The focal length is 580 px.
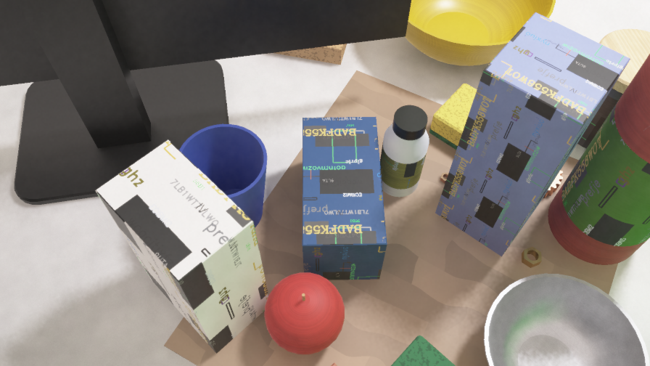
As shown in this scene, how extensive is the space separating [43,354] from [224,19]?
335 millimetres

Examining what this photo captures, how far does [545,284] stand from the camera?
49.8cm

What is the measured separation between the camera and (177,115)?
63.2 centimetres

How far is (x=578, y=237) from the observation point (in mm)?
532

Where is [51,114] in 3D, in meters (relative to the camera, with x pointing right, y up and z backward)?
(-0.297, 0.075, -0.631)

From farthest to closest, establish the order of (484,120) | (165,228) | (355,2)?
(355,2)
(484,120)
(165,228)

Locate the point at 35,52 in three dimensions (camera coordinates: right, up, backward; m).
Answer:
(-0.260, 0.117, -0.522)

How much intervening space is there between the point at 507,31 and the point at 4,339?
0.62m

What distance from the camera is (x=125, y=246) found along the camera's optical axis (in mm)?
558

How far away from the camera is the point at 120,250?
1.825 feet

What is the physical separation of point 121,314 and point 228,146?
18.0 cm

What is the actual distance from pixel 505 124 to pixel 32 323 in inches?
17.22

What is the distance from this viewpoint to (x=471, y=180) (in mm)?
501

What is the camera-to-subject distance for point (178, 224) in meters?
0.39

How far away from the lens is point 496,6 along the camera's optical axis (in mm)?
718

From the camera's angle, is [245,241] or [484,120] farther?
[484,120]

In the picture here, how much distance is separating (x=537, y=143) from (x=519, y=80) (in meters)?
0.05

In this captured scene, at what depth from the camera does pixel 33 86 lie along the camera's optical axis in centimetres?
65.3

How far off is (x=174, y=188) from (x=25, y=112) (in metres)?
0.33

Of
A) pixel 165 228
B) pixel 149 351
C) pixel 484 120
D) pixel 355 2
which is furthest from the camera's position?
pixel 355 2

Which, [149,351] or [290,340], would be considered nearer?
[290,340]

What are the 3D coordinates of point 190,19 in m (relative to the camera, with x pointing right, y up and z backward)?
(-0.121, 0.147, -0.521)

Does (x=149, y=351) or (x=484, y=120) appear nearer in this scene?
(x=484, y=120)
